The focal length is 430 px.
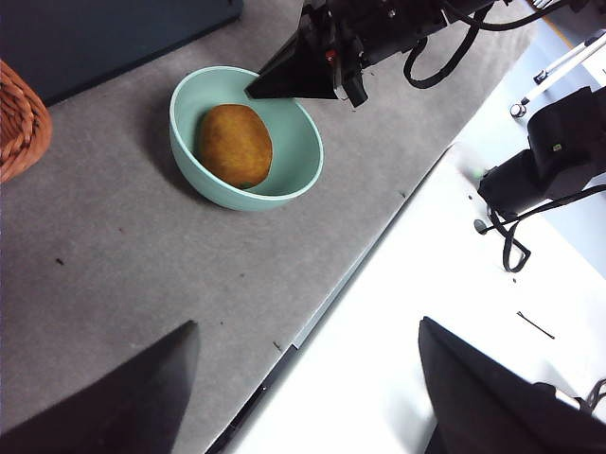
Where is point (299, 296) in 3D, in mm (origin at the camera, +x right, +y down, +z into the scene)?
(-8, 56, 349)

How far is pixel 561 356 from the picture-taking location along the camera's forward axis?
0.47 meters

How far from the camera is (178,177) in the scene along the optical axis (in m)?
0.34

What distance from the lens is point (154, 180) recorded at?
0.33 meters

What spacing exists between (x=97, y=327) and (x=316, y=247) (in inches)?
7.10

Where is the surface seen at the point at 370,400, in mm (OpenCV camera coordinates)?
(48, 137, 341)

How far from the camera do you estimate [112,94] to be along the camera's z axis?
0.34 m

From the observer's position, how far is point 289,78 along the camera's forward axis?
0.33 metres

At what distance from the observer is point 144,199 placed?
1.049 feet

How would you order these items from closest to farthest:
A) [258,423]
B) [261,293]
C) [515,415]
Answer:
[515,415], [258,423], [261,293]

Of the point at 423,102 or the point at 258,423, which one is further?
the point at 423,102

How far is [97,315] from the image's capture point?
0.27 meters

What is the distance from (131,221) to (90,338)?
0.275 feet

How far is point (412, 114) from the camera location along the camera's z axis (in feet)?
1.71

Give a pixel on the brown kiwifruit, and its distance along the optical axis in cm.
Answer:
(234, 144), 31.9 cm

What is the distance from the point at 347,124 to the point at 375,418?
288 millimetres

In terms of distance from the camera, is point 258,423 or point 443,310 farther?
point 443,310

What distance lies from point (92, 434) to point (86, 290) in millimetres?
230
